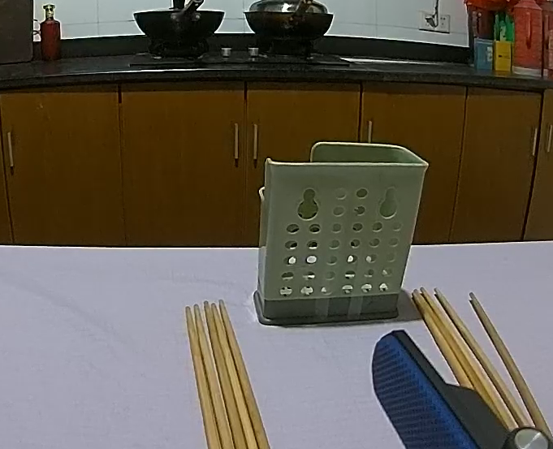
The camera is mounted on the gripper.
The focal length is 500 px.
Which has the larger distance to the camera, the dark counter seen at [170, 70] or the pale green perforated utensil holder seen at [339, 235]?
dark counter

How much distance separates the camera from the point at [451, 182] (m)? No need to be exact.
1.78

From this vantage point, how far off is the lilac-covered table seen at [49, 305] (m)? No need to be exact.
0.43

Give the depth of the point at [93, 266] relative to the camera. I need it in m. No need to be exact.
0.51

Range to the point at [502, 88] (m)? No need to be exact.
1.70

Where along the depth axis is the point at [139, 143], counting from the camera (m)? No need to be exact.
1.48

Could you work out the distance between the dark counter seen at [170, 70] and the point at [93, 266] (m)? No need to be exact.
1.06

